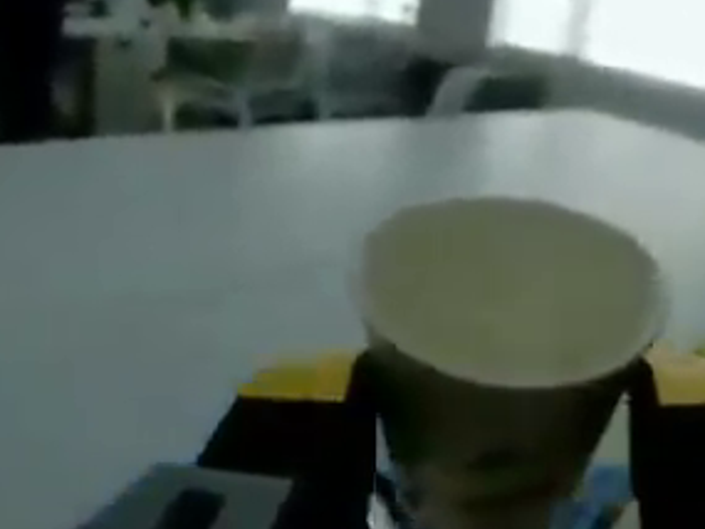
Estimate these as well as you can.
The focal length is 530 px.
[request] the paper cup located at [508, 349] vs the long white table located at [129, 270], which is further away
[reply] The long white table is the farther one.
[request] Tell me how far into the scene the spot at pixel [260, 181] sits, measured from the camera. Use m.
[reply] Roughly 0.861 m.
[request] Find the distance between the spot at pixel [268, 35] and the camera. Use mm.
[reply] 2527 mm or so.
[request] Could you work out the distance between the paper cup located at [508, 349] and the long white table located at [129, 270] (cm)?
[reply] roughly 55.1 cm
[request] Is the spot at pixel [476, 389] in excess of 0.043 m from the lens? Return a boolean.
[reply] true
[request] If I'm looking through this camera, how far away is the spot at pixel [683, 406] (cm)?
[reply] Close to 7.9 cm.
